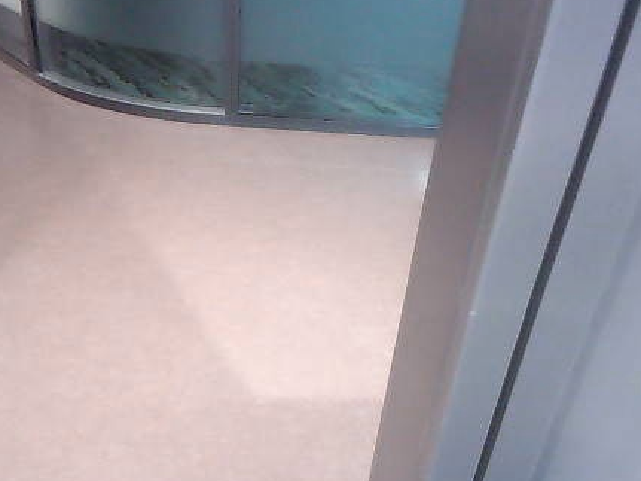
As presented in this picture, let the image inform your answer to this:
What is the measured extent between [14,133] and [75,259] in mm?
859

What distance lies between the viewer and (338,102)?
2679mm

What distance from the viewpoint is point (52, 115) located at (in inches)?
98.57

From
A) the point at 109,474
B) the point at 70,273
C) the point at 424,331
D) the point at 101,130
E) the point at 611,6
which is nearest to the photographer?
the point at 611,6

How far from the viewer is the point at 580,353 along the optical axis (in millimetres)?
266

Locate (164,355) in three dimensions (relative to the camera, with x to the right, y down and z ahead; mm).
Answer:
(-336, 247, 1439)

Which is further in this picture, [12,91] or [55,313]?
[12,91]

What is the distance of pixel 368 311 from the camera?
1.640 m

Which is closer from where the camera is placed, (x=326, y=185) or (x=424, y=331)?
(x=424, y=331)

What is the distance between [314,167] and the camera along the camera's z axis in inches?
92.29

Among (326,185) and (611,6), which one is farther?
(326,185)

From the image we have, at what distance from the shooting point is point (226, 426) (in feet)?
4.202

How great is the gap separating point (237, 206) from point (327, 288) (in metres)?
0.482

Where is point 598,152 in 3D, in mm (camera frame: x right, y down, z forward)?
(90, -28, 224)

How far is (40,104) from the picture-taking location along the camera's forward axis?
8.461 ft

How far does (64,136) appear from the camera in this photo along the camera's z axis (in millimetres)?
2357

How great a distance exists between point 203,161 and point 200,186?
18.6cm

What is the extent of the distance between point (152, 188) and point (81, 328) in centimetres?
70.6

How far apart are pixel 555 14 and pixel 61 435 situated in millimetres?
1233

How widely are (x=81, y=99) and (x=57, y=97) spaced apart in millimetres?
103

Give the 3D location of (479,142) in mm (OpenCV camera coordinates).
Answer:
(57, -35, 246)

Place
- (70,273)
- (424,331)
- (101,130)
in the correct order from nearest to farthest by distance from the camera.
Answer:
(424,331) < (70,273) < (101,130)

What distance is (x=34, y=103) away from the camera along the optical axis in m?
2.587
